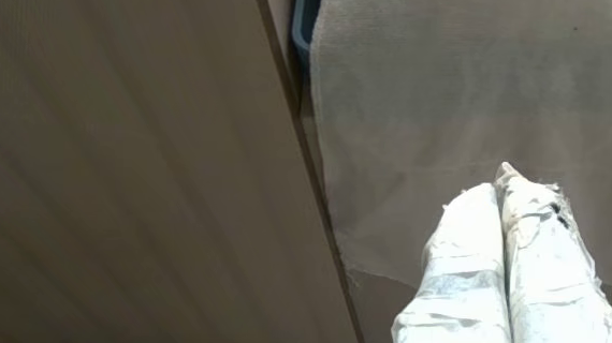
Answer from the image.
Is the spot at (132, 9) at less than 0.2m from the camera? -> nope
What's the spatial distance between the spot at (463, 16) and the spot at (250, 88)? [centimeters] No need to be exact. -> 11
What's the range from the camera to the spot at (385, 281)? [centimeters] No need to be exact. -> 53
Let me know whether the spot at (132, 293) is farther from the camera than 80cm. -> nope
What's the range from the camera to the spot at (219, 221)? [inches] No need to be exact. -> 18
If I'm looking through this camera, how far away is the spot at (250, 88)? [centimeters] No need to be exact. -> 36
